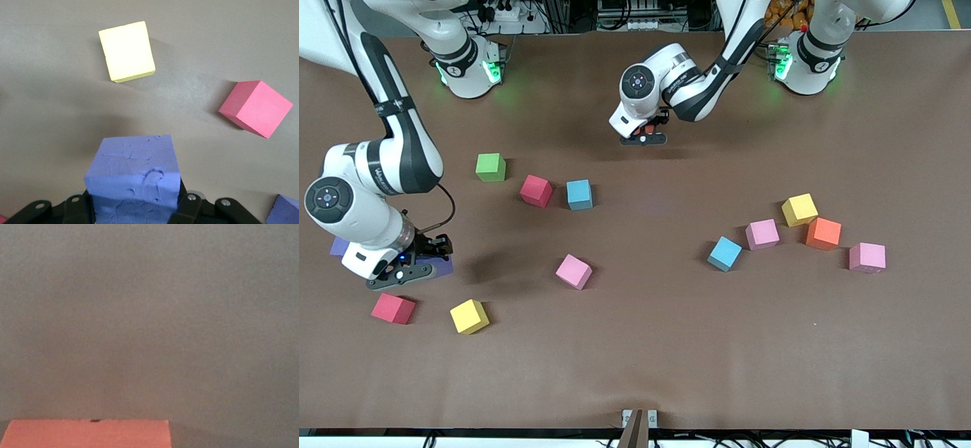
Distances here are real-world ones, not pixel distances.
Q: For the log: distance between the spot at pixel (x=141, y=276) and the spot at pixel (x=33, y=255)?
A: 1.3 inches
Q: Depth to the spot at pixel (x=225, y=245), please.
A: 5.3 inches
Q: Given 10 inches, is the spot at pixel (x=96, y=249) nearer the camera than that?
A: yep
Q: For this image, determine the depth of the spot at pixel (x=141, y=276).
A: 5.4 inches
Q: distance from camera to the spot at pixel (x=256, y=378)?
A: 6.0 inches
